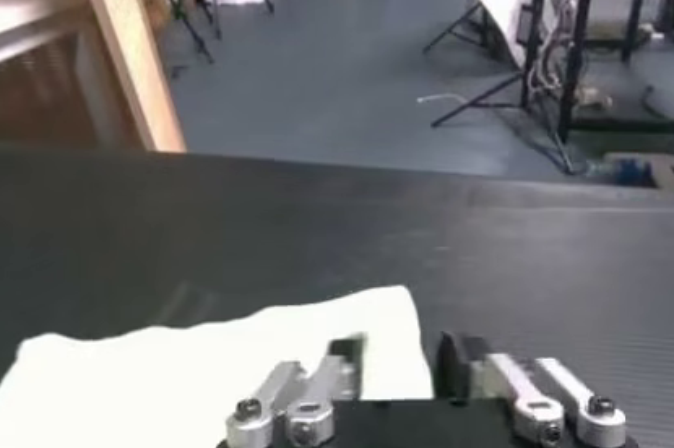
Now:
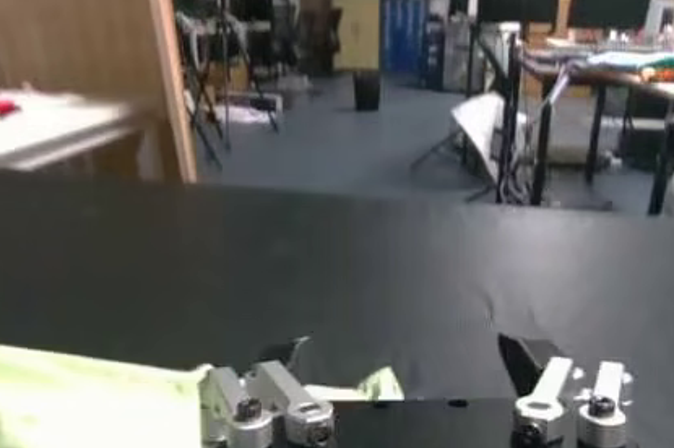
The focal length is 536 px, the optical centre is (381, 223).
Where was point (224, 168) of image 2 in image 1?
[215, 61]
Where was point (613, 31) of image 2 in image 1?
out of view
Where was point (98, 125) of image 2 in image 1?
[5, 32]
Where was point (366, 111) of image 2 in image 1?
out of view
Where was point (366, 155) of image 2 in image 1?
[372, 38]
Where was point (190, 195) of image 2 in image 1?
[57, 177]
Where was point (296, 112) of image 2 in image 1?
out of view
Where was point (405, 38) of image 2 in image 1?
out of view
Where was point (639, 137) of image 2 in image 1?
out of view
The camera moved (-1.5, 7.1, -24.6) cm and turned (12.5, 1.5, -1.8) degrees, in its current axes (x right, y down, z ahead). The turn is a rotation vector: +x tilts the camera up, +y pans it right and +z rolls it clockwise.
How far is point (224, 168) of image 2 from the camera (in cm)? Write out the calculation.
In image 1: (215, 61)
Lens distortion: small
With the camera's turn undone = (215, 61) rotated by (-12.5, -1.5, 1.8) degrees = (210, 177)
Parallax in x = 210 - 224 = -14 px
Pixels from centre = 210 - 381 = -171 px
Depth = (focal length * move right - pixels from centre * move ahead) / parallax = (536 * (-1.5) - (-171) * (-24.6)) / (-14) = (-804 - 4206.6) / (-14) = -5010.6 / (-14) = 357.9 cm
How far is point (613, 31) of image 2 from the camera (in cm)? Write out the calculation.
In image 1: out of view, so can't triangulate
Depth by eye: about 366.5 cm
